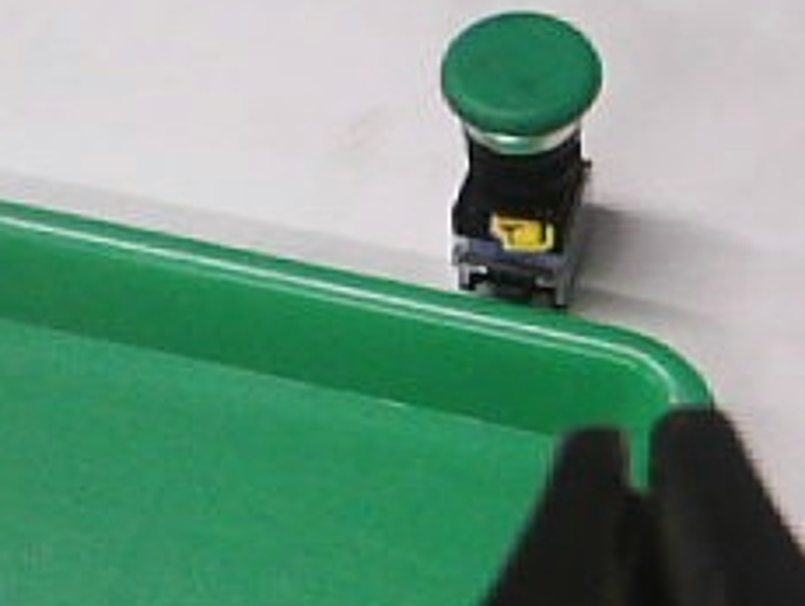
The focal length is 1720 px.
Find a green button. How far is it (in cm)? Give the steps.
Pixel: (519, 71)
Edges: (442, 75), (600, 75)
Size in the image = 600 - 442 = 158 px
True size: about 3.7 cm
Distance = focal length * true size / size in the image = 1720 * 3.7 / 158 = 40.3 cm
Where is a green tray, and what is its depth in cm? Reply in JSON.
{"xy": [5, 551], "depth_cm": 40.2}
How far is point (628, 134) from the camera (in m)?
0.494
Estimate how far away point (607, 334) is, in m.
0.415
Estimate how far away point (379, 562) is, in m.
0.403
